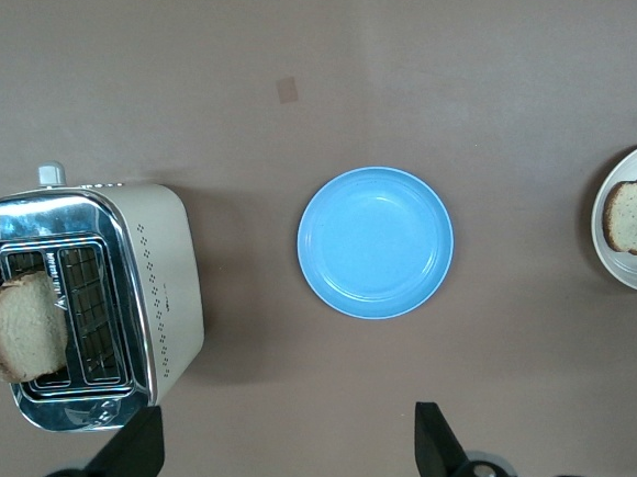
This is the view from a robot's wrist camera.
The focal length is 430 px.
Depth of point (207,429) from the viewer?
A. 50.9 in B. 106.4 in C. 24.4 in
C

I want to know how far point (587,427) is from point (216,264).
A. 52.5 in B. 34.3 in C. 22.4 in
C

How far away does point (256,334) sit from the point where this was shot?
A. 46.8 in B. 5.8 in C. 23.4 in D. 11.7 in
C

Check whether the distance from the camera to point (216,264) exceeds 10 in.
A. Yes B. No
A

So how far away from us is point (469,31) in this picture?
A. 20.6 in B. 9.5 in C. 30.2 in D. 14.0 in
A

